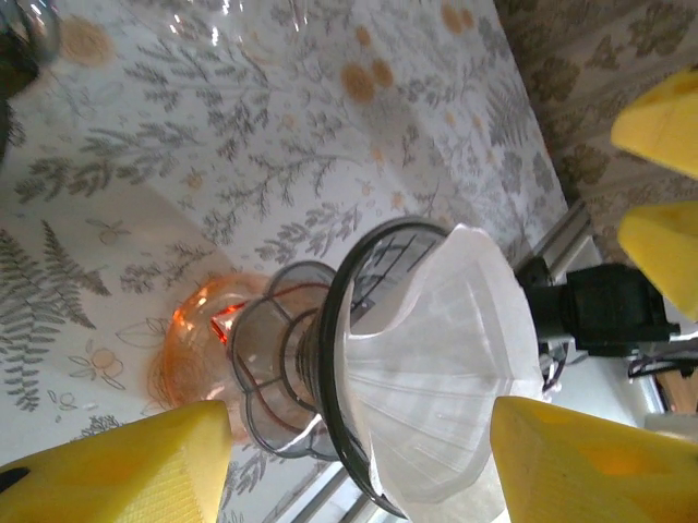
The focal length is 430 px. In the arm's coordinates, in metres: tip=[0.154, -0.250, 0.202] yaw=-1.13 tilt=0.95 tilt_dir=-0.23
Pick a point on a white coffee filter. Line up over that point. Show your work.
White coffee filter: pixel (436, 371)
Spot straight below the gripper: (136, 388)
Offset right in the picture ≈ 0.091 m
Offset up in the picture ≈ 0.008 m
Picture right, in the arm's axes = (cos(yaw), sin(yaw)) = (cos(-1.13), sin(-1.13)) = (0.427, -0.904)
Picture up, in the arm's axes = (-sin(yaw), cos(yaw)) = (0.904, 0.427)
Move = offset right × picture right + offset up × picture up = 0.091 × (0.427, -0.904) + 0.008 × (0.904, 0.427) = (0.046, -0.079) m
Target = tip + move = (0.154, -0.250) + (0.046, -0.079) = (0.200, -0.329) m
Length of the move = √(0.046² + (-0.079)²) = 0.091 m
Lined up already (within 0.02 m)? 0.091 ≥ 0.02, so no
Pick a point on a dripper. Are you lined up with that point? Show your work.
Dripper: pixel (273, 376)
Spot straight below the gripper: (136, 388)
Offset right in the picture ≈ 0.034 m
Offset up in the picture ≈ 0.007 m
Picture right, in the arm's axes = (cos(yaw), sin(yaw)) = (cos(-1.13), sin(-1.13)) = (0.427, -0.904)
Picture up, in the arm's axes = (-sin(yaw), cos(yaw)) = (0.904, 0.427)
Move = offset right × picture right + offset up × picture up = 0.034 × (0.427, -0.904) + 0.007 × (0.904, 0.427) = (0.021, -0.028) m
Target = tip + move = (0.154, -0.250) + (0.021, -0.028) = (0.175, -0.278) m
Length of the move = √(0.021² + (-0.028)²) = 0.035 m
Lined up (within 0.02 m)? 0.035 ≥ 0.02, so no
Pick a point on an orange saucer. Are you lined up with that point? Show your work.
Orange saucer: pixel (184, 349)
Spot straight below the gripper: (136, 388)
Offset right in the picture ≈ 0.025 m
Offset up in the picture ≈ 0.022 m
Picture right, in the arm's axes = (cos(yaw), sin(yaw)) = (cos(-1.13), sin(-1.13)) = (0.427, -0.904)
Picture up, in the arm's axes = (-sin(yaw), cos(yaw)) = (0.904, 0.427)
Move = offset right × picture right + offset up × picture up = 0.025 × (0.427, -0.904) + 0.022 × (0.904, 0.427) = (0.031, -0.013) m
Target = tip + move = (0.154, -0.250) + (0.031, -0.013) = (0.185, -0.263) m
Length of the move = √(0.031² + (-0.013)²) = 0.034 m
Lined up (within 0.02 m)? 0.034 ≥ 0.02, so no
